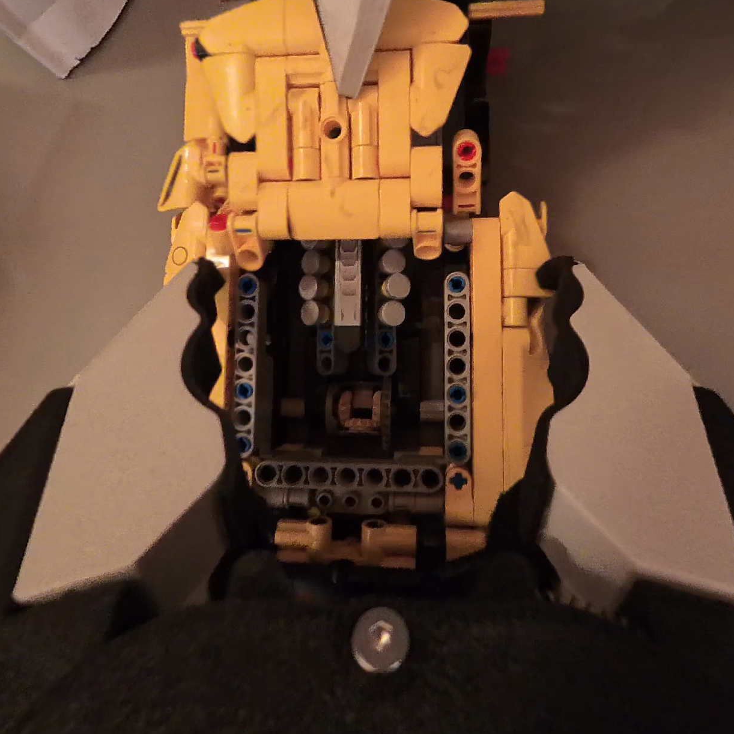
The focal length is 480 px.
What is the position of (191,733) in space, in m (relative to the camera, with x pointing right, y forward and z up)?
(-0.015, 0.049, -0.032)

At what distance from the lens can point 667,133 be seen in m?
0.182

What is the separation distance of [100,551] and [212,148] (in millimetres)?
116

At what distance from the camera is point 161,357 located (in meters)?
0.096

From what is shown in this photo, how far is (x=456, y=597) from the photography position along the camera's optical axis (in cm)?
13.2

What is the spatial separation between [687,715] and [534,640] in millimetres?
14

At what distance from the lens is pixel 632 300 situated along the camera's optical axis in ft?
0.593

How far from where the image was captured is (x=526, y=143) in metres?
0.191

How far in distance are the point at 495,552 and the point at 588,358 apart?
6.4 centimetres

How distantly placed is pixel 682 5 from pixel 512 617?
0.839 ft

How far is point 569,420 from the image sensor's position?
81 millimetres

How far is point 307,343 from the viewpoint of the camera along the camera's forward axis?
157mm

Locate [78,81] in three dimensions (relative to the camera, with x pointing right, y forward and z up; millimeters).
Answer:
(-139, 225, 140)

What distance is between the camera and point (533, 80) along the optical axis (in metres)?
0.192

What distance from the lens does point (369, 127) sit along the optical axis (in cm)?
11.9

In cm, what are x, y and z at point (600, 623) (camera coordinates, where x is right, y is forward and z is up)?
(2.5, 5.4, -2.7)
